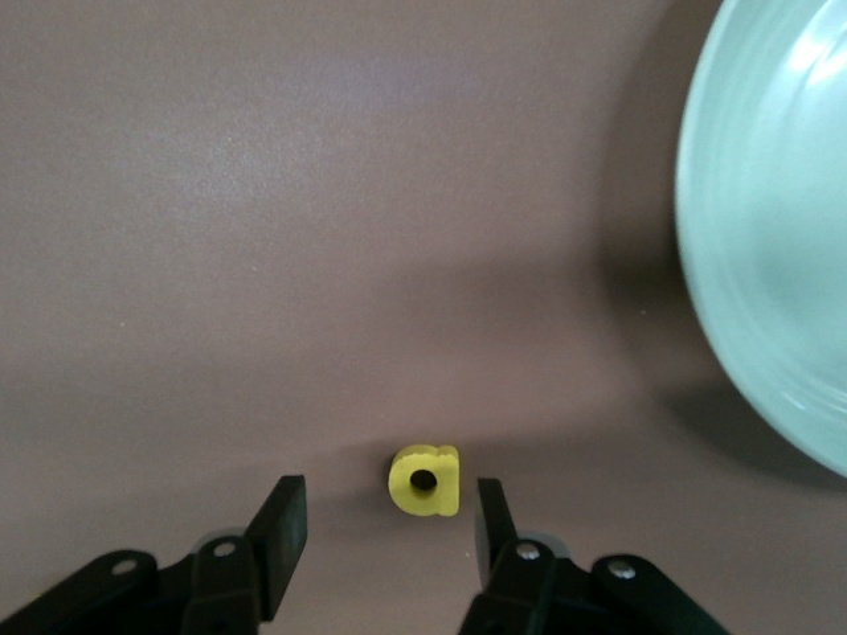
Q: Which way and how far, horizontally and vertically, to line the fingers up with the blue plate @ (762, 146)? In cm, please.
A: 11.1 to the right, 11.2 up
